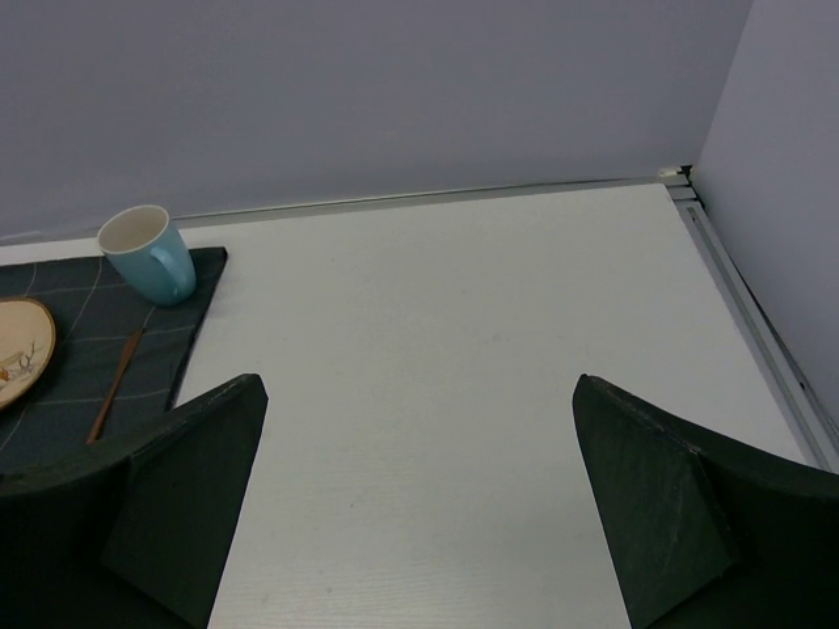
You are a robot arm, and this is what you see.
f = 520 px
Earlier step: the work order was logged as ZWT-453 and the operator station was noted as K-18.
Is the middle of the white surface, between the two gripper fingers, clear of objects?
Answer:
Yes, it's clear.
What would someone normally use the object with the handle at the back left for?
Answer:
It is normally used for drinking beverages such as coffee or tea.
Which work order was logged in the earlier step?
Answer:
The work order logged was ZWT-453.
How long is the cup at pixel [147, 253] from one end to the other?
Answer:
It comes to about 4.8 inches.
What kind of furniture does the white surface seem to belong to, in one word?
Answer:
Table
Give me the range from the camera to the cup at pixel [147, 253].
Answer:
I'd estimate 22.0 inches.
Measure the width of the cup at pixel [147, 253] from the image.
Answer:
Close to 3.1 inches.
